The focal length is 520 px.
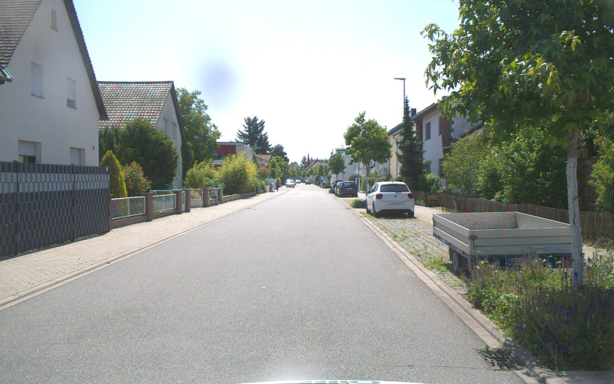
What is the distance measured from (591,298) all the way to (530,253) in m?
1.94

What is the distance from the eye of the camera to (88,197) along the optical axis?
46.0ft

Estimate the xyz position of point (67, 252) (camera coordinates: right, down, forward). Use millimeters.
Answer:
(-5334, 1315, 11256)

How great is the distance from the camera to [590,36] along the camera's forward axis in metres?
5.43

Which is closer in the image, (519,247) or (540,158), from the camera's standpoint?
(519,247)

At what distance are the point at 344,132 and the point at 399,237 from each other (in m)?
18.0

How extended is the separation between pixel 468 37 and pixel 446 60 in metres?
0.33

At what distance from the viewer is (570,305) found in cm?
493

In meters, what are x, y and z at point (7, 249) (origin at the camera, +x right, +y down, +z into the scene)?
(-6.15, 1.17, 10.44)

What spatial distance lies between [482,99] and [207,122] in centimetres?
4877

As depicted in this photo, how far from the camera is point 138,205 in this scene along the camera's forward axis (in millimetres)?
20813

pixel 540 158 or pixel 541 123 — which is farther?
pixel 540 158

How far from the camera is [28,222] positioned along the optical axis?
11102 millimetres

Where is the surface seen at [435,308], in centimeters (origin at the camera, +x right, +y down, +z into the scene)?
(154, 142, 647)

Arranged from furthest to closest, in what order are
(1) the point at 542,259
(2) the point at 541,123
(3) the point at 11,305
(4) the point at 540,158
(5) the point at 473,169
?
1. (5) the point at 473,169
2. (4) the point at 540,158
3. (1) the point at 542,259
4. (3) the point at 11,305
5. (2) the point at 541,123

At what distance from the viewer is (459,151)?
894 inches

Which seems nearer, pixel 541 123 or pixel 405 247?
pixel 541 123

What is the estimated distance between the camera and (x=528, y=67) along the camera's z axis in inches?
192

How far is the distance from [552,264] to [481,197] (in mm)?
13397

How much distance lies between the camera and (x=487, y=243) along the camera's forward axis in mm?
7572

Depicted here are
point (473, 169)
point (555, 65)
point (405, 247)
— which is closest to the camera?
point (555, 65)

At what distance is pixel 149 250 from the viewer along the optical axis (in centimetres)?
1197

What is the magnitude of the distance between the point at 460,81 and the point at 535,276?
2498 mm
